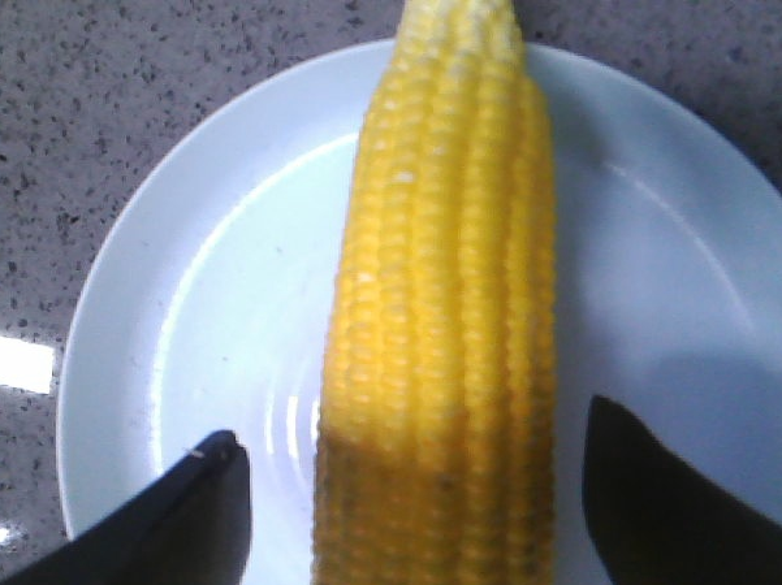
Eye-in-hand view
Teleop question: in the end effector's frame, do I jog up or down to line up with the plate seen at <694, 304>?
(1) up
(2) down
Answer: (1)
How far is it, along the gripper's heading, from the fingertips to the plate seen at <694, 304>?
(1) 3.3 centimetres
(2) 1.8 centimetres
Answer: (1)
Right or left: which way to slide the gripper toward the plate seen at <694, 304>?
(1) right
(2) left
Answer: (1)
